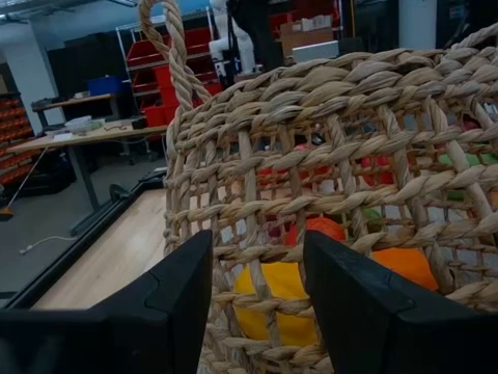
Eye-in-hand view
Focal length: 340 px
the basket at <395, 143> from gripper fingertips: 7 cm
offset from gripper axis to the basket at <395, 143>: 5 cm to the right and 3 cm up
